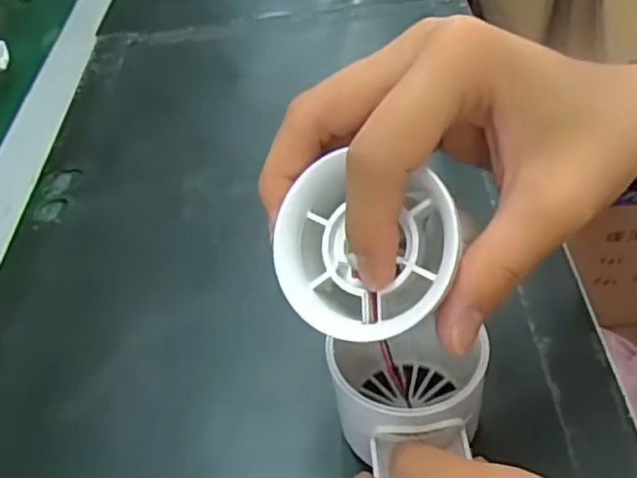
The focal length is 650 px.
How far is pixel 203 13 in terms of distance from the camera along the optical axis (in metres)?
0.565

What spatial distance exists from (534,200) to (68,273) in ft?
0.844

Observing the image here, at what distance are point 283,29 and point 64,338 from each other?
1.032 ft

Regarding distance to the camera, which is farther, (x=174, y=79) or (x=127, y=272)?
(x=174, y=79)

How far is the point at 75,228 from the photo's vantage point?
373mm

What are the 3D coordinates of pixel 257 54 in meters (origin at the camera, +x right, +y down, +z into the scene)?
(-0.046, -0.141, 0.499)

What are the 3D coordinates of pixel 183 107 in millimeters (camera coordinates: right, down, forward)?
(-95, -93, 460)

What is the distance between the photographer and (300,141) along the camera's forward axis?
7.92 inches

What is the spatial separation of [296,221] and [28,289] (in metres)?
0.207

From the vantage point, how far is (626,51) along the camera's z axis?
0.416 m

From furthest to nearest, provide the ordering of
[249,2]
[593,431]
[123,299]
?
[249,2]
[123,299]
[593,431]

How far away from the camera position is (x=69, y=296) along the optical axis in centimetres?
33.6

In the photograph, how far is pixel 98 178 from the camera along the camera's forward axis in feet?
1.342

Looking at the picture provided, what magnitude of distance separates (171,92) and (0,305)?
20.5cm

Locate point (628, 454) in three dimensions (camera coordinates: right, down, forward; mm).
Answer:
(118, 82, 249)

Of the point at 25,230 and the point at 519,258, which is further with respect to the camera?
the point at 25,230

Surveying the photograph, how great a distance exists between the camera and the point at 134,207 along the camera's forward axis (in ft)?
1.263

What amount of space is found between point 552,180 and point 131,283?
0.229 m

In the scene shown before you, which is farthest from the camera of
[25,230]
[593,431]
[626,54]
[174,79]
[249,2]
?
[249,2]

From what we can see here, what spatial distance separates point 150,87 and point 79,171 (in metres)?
0.101

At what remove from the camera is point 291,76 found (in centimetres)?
46.9

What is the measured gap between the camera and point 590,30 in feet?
1.362

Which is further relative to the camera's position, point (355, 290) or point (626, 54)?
point (626, 54)
